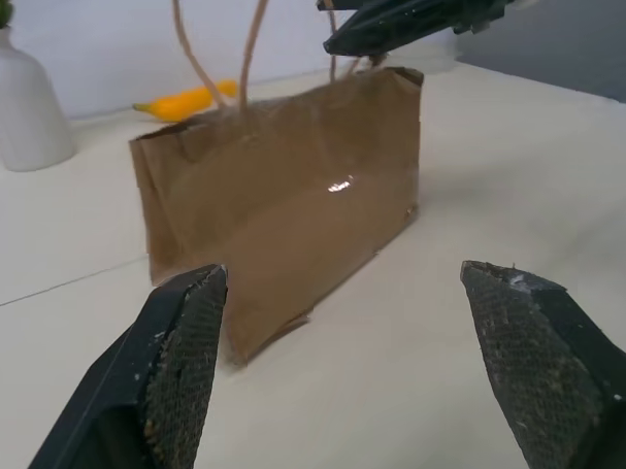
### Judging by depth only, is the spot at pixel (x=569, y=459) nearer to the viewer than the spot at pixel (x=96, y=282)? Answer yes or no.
Yes.

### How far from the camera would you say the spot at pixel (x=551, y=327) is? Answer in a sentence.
The z-distance from the camera to the spot at pixel (x=551, y=327) is 67 mm.

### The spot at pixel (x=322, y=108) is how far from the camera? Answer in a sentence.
The distance between the lens and the spot at pixel (x=322, y=108) is 268 mm.

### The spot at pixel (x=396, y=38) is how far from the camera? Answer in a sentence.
The camera is separated from the spot at pixel (x=396, y=38) by 220 mm.

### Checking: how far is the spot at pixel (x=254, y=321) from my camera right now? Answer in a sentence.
The distance between the lens and the spot at pixel (x=254, y=321) is 248 mm.

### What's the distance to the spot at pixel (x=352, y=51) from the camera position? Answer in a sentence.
The distance from the camera to the spot at pixel (x=352, y=51) is 228 mm.

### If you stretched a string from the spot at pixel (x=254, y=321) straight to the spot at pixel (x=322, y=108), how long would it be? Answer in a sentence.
As the crow flies, the spot at pixel (x=254, y=321) to the spot at pixel (x=322, y=108) is 142 mm.

